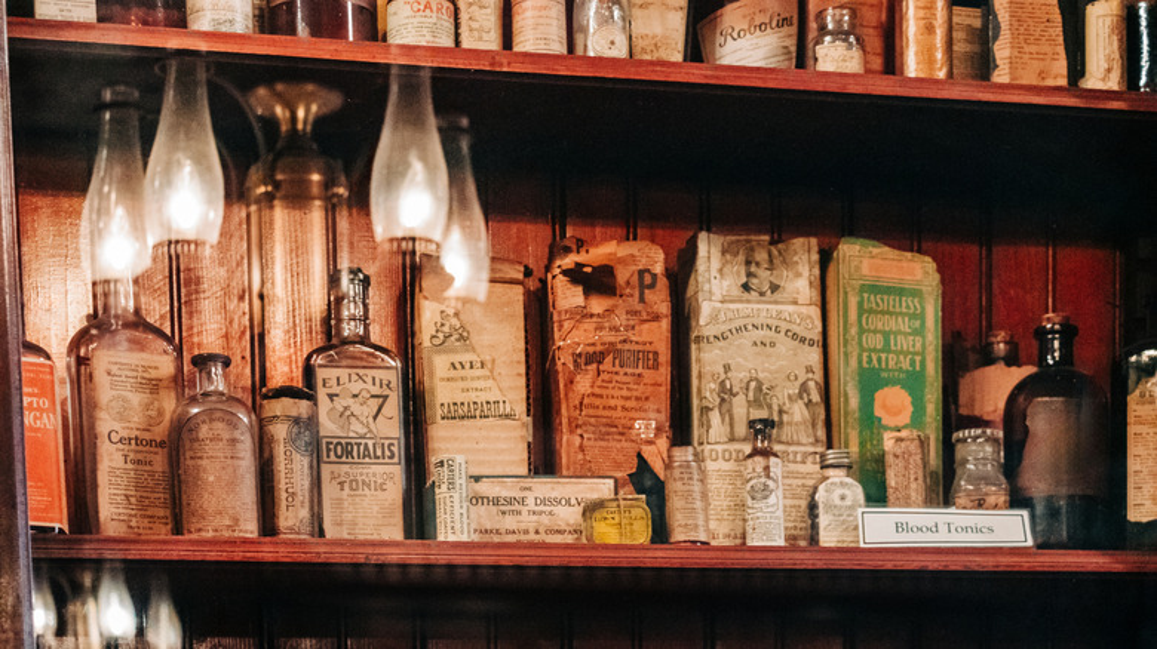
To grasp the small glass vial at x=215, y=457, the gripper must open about 0.06 metres.
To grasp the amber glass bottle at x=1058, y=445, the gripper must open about 0.08 metres.
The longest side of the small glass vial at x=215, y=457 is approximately 0.13 metres.
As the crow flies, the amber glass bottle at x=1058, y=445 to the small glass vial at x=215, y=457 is 0.67 metres.
